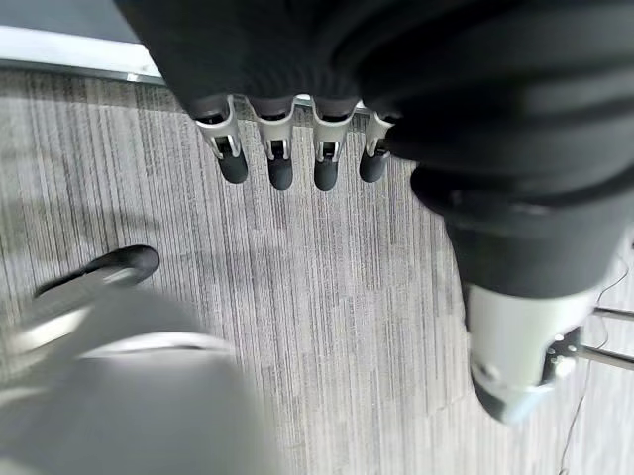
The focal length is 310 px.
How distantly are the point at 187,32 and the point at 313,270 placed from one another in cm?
65.0

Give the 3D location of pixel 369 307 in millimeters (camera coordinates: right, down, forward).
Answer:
(116, 131, 792)

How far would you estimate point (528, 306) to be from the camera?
0.185ft

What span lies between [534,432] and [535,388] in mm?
1582

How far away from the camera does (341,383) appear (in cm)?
76.2

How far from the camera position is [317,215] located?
70.5cm

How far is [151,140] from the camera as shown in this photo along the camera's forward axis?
53.2 cm

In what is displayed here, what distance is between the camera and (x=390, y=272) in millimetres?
824

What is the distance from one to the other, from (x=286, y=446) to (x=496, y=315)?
0.77m

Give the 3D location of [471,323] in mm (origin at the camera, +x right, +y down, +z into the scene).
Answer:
(32, 15, 68)

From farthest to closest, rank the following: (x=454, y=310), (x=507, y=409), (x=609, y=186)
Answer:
(x=454, y=310) → (x=507, y=409) → (x=609, y=186)

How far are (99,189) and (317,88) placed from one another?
21.92 inches

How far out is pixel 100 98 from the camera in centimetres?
49.5

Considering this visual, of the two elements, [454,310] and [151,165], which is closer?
[151,165]

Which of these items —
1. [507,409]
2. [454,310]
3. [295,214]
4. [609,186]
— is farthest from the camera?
[454,310]

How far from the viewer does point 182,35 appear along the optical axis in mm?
64

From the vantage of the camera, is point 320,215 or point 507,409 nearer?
point 507,409

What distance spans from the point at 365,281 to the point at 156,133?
539mm

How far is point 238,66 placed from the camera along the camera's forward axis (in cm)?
7.4

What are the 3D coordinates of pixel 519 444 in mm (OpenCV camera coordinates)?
(747, 721, 1189)

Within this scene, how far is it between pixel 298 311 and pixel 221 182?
31.5 cm

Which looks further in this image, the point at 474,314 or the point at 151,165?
the point at 151,165

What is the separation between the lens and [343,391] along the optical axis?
30.11 inches
